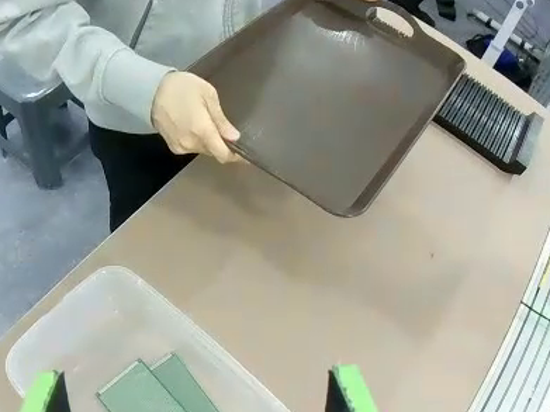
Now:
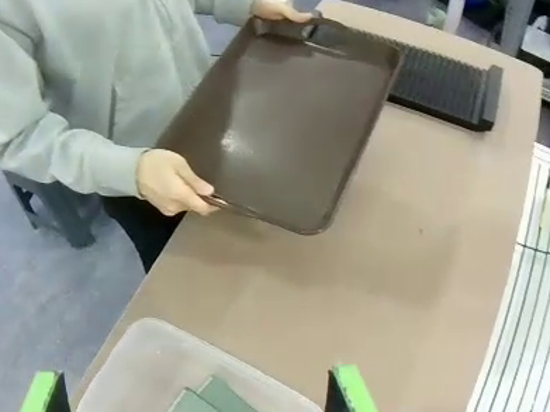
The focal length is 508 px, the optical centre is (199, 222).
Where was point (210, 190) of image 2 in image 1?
[235, 136]
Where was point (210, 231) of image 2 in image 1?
[206, 193]
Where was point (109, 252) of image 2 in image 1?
[73, 200]
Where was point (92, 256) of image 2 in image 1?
[54, 200]
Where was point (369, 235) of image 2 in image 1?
[378, 244]
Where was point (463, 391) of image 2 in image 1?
out of view
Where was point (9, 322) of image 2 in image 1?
out of view
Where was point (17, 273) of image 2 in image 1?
out of view
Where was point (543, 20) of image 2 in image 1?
out of view
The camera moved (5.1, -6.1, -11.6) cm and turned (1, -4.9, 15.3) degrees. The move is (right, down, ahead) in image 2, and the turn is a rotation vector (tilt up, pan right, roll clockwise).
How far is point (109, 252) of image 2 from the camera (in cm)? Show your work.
Match in image 1: (73, 200)
Lens distortion: small
Without the rotation = (73, 200) rotated by (-1, 4.9, -15.3) degrees = (118, 237)
Disparity in y = 237 − 252 = -15 px
Pixels from centre = 237 − 222 = 15 px
Depth = (focal length × move down − pixels from centre × move ahead) / disparity = (508 × (-6.1) − 15 × (-11.6)) / (-15) = (-3098.8 − (-174)) / (-15) = -2924.8 / (-15) = 195.0 cm
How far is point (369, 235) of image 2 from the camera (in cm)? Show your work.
Match in image 1: (378, 244)
Lens distortion: too large to triangulate
Depth by eye ≈ 87.0 cm
